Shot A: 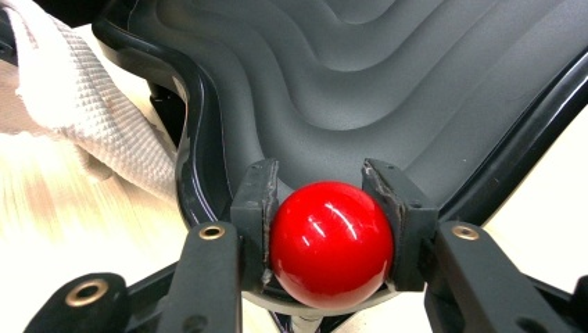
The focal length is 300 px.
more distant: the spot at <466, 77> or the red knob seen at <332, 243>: the spot at <466, 77>
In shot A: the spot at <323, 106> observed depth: 6.6 inches
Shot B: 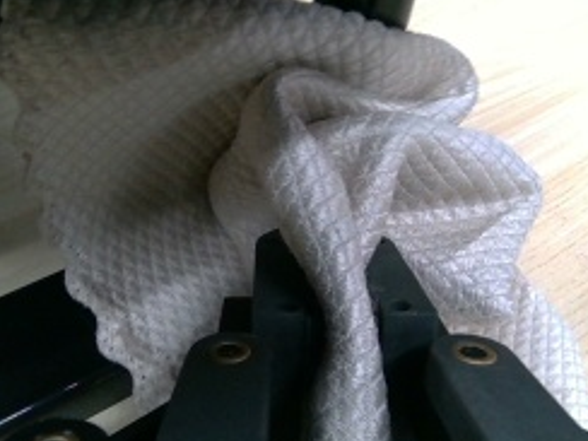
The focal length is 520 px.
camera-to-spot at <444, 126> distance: 4.3 inches
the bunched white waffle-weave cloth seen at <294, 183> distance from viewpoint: 3.5 inches
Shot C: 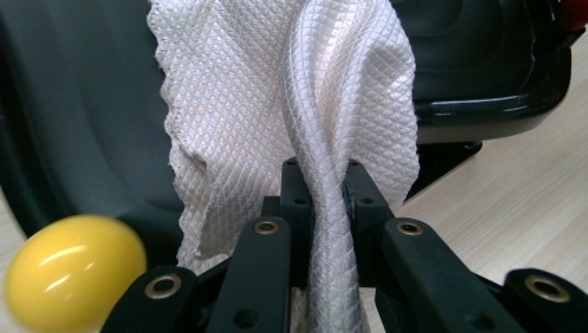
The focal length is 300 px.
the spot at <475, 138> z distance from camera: 6.1 inches
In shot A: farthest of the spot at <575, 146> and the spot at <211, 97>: the spot at <575, 146>
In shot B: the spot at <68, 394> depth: 4.0 inches
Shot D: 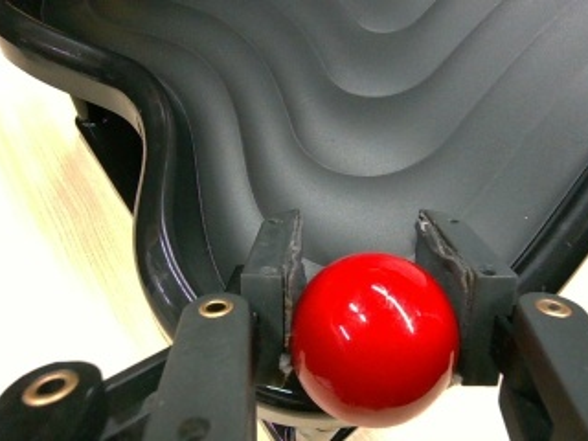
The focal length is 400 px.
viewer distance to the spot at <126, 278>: 9.1 inches
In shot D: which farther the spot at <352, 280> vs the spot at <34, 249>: the spot at <34, 249>
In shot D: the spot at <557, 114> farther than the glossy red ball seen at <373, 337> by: 2.4 inches
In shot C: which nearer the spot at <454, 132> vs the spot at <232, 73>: the spot at <232, 73>
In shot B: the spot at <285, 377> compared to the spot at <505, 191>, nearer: the spot at <285, 377>
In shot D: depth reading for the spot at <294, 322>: 3.0 inches
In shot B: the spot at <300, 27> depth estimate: 3.8 inches
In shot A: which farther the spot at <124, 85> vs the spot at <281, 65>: the spot at <124, 85>
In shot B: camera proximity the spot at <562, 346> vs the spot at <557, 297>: the spot at <562, 346>
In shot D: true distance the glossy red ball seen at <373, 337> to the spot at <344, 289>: 0.4 inches
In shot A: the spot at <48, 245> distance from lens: 8.6 inches
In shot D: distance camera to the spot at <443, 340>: 2.8 inches
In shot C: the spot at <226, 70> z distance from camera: 4.9 inches
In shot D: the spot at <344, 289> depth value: 2.9 inches
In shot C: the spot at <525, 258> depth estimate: 8.6 inches
